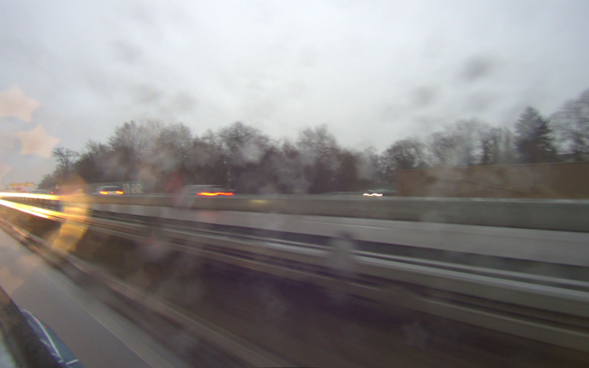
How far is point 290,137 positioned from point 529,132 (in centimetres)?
5777

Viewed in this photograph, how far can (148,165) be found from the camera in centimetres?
4904

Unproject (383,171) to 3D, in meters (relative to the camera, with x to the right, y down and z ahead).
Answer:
(0.80, -0.10, 2.64)

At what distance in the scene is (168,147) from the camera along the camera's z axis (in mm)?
53799

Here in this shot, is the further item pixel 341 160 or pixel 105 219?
pixel 341 160

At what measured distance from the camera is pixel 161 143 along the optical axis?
5408cm

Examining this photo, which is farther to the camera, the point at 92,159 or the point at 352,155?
the point at 92,159

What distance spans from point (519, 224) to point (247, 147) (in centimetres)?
4976

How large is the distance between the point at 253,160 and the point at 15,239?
46677mm

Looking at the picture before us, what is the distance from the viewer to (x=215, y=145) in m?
50.3

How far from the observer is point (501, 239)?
6.76ft

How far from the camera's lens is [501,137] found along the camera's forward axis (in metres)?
62.0

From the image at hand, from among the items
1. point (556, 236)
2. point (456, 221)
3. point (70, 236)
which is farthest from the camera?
point (70, 236)

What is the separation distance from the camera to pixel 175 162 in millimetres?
55774

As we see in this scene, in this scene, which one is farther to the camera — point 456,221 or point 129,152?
point 129,152

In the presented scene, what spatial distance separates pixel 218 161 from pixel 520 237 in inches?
2256

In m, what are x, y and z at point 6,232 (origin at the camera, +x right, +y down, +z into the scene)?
(-9.98, 1.71, 10.79)

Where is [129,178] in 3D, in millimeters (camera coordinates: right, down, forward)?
(-28469, -692, 54198)

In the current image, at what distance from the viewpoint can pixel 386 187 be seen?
8.79 ft

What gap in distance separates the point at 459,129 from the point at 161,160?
5688 centimetres

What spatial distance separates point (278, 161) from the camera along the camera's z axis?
4899 centimetres

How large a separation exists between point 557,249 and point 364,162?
51.5m

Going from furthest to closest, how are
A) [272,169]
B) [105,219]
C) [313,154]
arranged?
[313,154] > [272,169] > [105,219]
